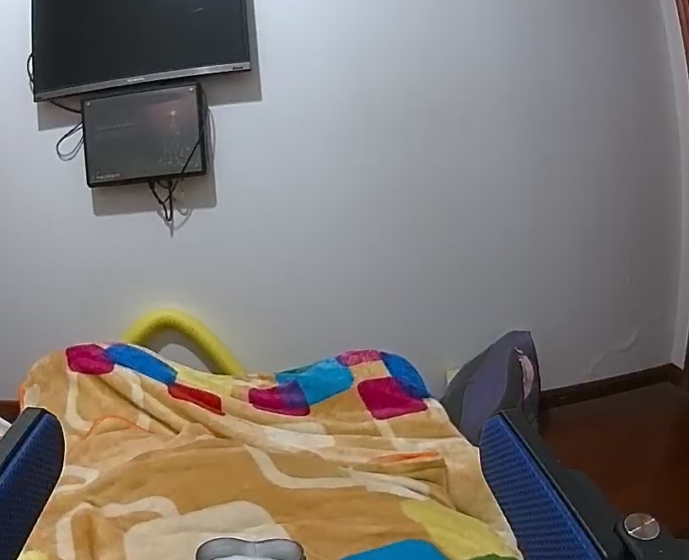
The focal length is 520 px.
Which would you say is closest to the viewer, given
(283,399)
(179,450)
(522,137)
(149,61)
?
(179,450)

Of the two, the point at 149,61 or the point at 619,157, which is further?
the point at 619,157

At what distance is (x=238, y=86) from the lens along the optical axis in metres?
1.548

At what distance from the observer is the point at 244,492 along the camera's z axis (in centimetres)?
55.5

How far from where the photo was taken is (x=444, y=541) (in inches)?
18.74

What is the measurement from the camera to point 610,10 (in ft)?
5.444

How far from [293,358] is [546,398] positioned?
1019mm

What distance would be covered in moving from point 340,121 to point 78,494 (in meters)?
1.356

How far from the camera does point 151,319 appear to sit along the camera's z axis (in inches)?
63.67

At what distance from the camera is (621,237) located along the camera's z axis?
1.834 meters

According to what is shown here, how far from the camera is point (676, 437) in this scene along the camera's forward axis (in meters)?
1.574

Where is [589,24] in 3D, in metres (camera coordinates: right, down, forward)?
(0.966, -0.950, 1.659)

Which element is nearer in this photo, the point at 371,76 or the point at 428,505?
the point at 428,505

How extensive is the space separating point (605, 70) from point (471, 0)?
58.8 cm

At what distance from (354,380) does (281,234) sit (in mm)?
788

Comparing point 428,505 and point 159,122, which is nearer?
point 428,505

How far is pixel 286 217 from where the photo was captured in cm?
164.7

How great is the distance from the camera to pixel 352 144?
163.2 cm

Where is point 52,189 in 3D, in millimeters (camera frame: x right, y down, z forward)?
(-962, -305, 1523)

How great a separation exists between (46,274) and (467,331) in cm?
147.7

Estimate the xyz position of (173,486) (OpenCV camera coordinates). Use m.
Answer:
(-0.194, 0.244, 0.555)

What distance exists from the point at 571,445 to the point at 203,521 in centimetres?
151.8

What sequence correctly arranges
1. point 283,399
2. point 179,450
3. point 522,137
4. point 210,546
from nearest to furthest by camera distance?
1. point 210,546
2. point 179,450
3. point 283,399
4. point 522,137
